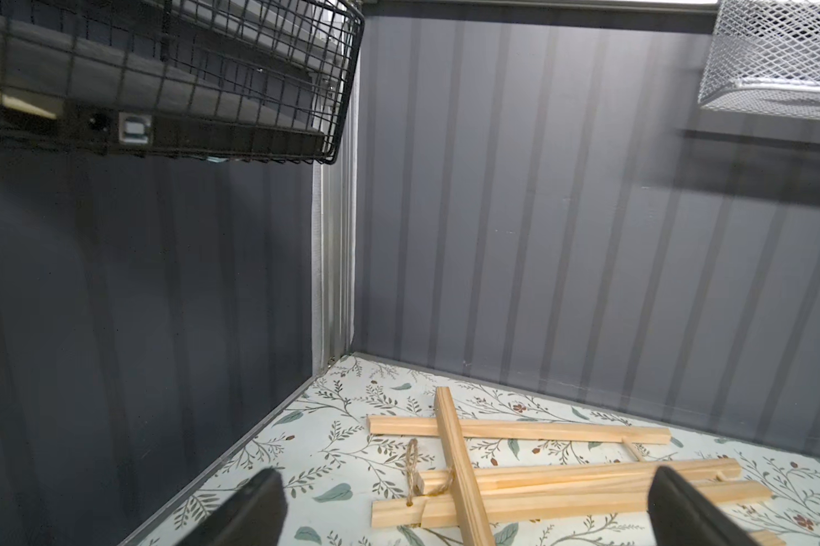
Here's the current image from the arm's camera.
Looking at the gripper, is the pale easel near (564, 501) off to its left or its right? Right.
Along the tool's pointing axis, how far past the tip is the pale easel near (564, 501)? 0.141 m.
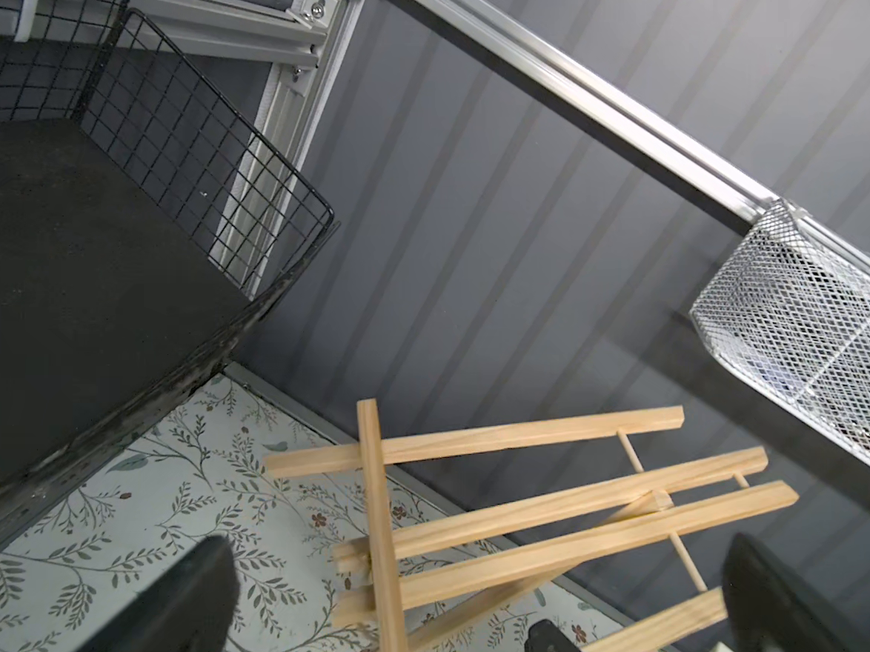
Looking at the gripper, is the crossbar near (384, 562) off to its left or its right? Left.
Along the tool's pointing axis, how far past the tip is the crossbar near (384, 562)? 0.096 m.
